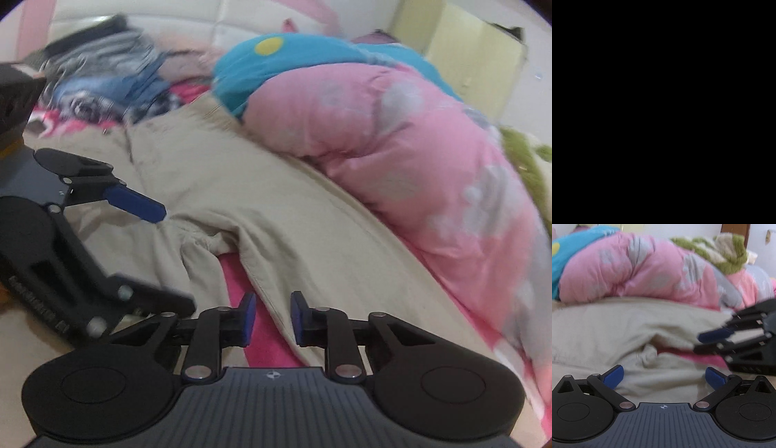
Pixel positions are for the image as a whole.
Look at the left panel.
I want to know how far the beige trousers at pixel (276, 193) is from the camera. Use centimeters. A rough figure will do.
Its depth is about 31 cm.
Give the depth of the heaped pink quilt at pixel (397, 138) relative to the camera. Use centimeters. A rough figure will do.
It's 29 cm away.
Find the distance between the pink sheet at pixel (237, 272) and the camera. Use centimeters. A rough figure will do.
I'd estimate 21 cm.
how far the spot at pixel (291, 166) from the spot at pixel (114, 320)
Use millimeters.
roughly 338 mm
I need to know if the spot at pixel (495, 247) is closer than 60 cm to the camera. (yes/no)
Yes
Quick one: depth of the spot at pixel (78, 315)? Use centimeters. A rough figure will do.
Maybe 8 cm.
